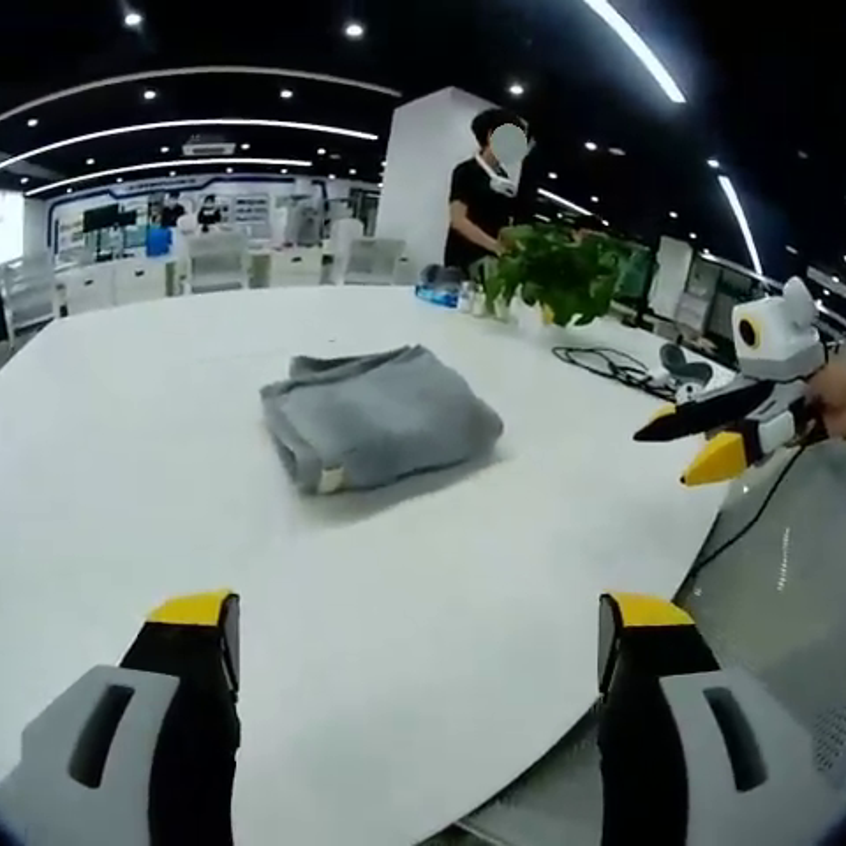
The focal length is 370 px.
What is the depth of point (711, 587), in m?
0.227
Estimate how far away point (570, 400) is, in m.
0.540
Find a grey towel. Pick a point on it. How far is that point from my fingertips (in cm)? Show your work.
Where the fingertips would meet: pixel (430, 572), depth ~ 12.4 cm
Grey towel: pixel (367, 422), depth ~ 29.5 cm
Forward = object depth - fingertip depth = 29.5 - 12.4 = 17.1 cm
Right of the fingertips ~ -5.3 cm
Down from the fingertips ~ -5.5 cm
Straight-line distance = sqrt(forward**2 + right**2 + down**2) = sqrt(17.1**2 + (-5.3)**2 + (-5.5)**2) = 18.7 cm
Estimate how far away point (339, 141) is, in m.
4.348
